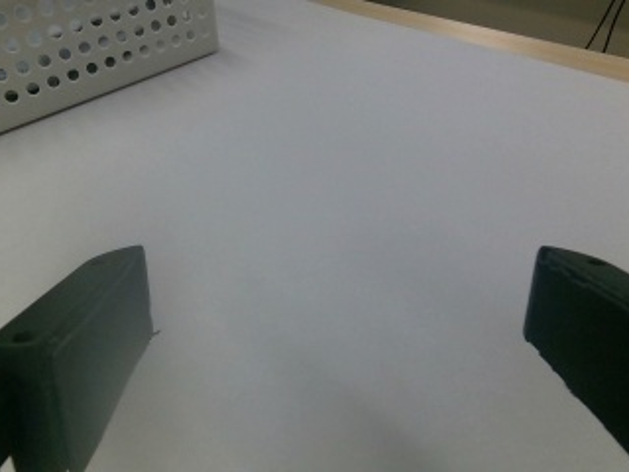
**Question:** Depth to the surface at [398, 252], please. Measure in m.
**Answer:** About 0.206 metres.

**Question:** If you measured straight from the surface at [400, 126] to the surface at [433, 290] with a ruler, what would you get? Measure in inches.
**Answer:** Estimated: 5.4 inches.

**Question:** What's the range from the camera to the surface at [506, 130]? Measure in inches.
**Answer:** It's 11.0 inches away.

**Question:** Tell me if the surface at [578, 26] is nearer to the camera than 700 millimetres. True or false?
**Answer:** false

